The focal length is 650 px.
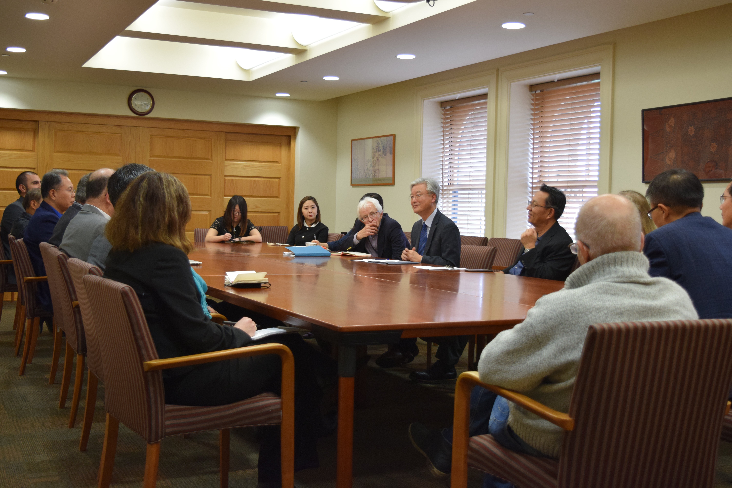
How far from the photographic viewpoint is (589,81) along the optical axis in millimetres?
6070

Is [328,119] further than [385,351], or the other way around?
[328,119]

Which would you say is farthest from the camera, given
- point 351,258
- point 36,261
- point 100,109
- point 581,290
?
point 100,109

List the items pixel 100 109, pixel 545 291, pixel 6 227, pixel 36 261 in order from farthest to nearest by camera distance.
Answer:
pixel 100 109
pixel 6 227
pixel 36 261
pixel 545 291

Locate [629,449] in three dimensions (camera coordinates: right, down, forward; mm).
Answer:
(606, 472, 1497)

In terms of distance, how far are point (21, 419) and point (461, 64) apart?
5230 mm

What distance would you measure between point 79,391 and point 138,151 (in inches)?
248

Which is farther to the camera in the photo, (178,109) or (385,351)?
(178,109)

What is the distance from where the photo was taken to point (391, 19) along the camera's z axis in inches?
217

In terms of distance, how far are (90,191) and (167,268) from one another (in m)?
1.81

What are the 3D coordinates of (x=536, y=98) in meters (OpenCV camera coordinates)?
(1.75, -1.50, 6.68)

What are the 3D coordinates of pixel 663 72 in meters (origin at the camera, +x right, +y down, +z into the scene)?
(2.39, -1.38, 5.24)

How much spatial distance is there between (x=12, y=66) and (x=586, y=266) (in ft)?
24.9

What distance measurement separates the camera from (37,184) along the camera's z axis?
20.7ft

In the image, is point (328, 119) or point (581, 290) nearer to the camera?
point (581, 290)

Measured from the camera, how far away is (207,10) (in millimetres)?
6340

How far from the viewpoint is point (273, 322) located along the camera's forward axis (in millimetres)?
3727

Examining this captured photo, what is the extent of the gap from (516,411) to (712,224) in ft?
4.54

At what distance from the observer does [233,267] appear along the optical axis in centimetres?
402

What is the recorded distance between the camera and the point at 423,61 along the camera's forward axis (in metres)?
6.69

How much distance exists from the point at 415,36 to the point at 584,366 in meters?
4.79

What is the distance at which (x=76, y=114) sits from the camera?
27.8 feet

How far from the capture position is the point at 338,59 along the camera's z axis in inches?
263
